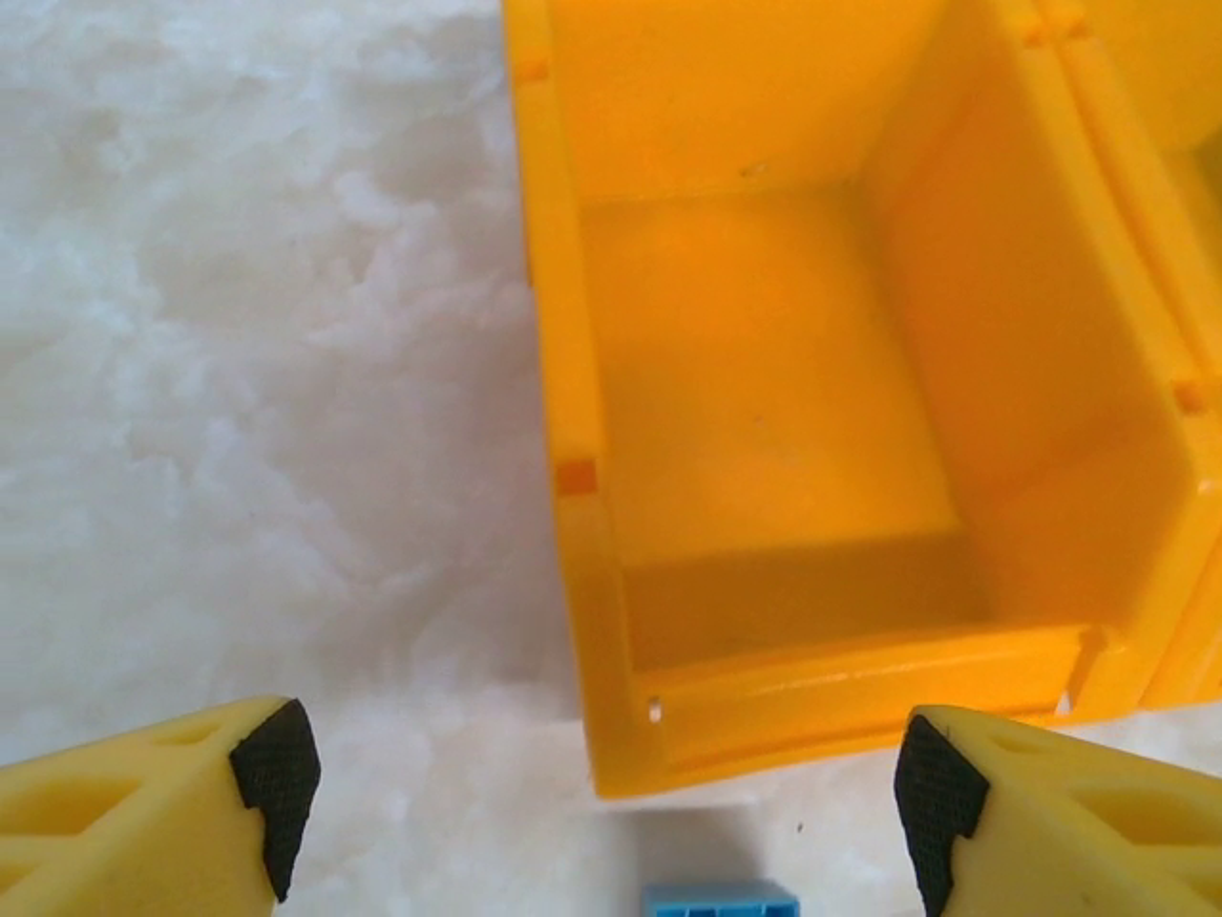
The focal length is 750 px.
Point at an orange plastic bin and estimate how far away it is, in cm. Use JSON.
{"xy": [884, 453], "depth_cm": 21.2}
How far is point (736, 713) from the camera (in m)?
0.145
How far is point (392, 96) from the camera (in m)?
0.251
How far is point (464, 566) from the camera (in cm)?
20.0
